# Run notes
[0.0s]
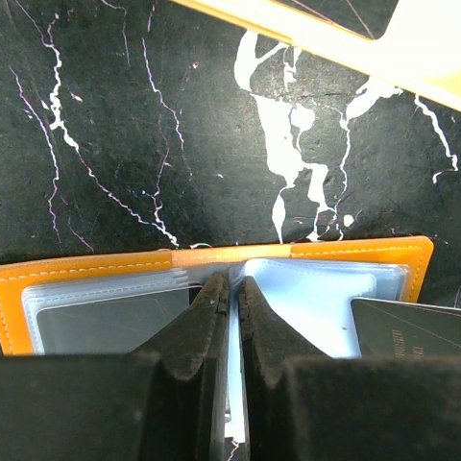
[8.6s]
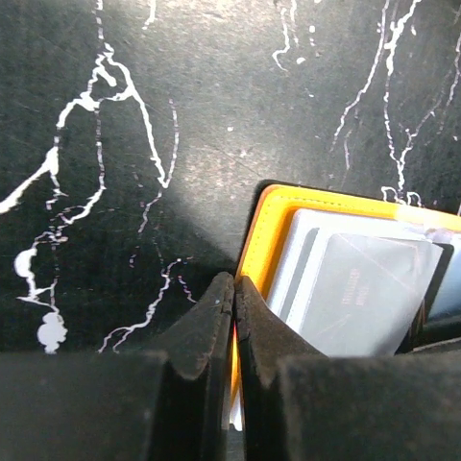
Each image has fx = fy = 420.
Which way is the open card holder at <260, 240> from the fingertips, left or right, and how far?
1.0 cm to the right
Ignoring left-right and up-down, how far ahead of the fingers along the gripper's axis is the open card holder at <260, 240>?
0.8 cm
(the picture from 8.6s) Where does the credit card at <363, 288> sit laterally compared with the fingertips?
5.0 cm to the right
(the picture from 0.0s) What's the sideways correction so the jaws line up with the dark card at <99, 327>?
4.6 cm to the left
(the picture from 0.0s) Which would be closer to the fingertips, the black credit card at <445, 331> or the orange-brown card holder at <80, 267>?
The orange-brown card holder
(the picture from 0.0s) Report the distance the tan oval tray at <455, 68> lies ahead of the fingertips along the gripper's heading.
3.0 cm
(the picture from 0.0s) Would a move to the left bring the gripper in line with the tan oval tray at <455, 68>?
No
